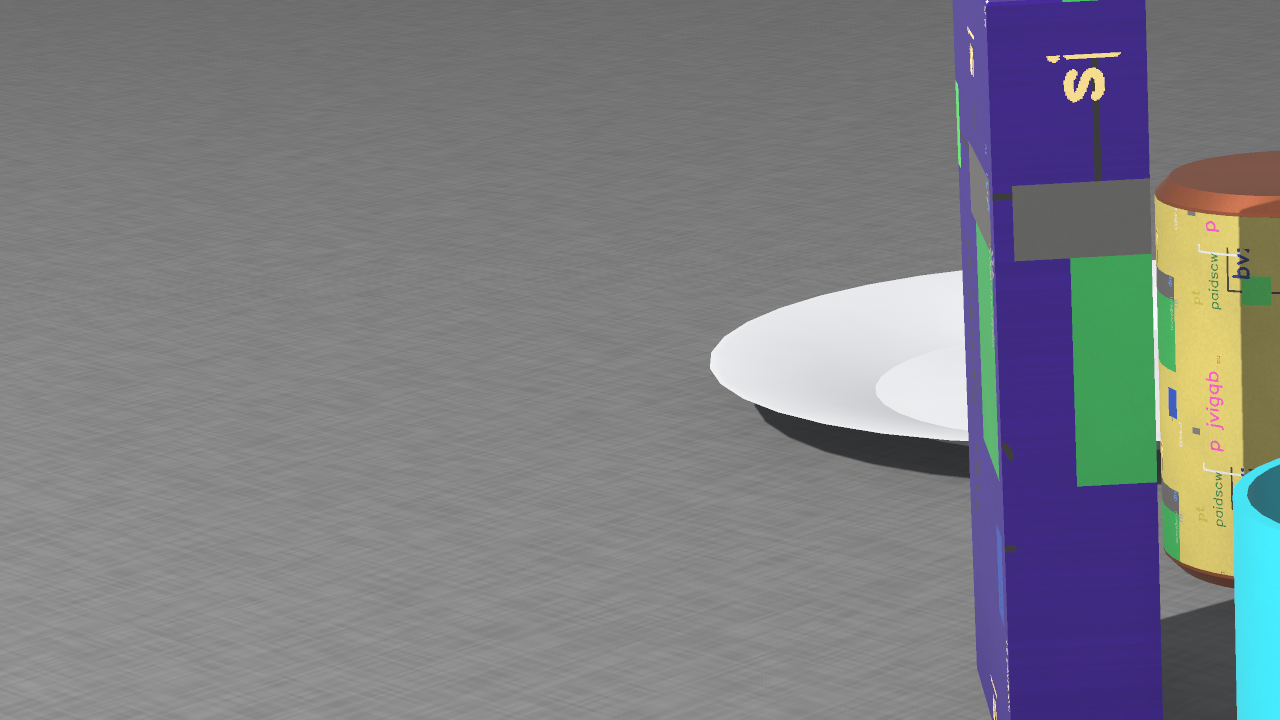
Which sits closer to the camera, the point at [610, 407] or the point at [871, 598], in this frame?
The point at [871, 598].

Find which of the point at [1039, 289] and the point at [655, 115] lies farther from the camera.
The point at [655, 115].

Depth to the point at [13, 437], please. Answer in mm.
Roughly 1253 mm.

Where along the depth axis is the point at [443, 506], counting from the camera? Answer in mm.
Roughly 1137 mm.

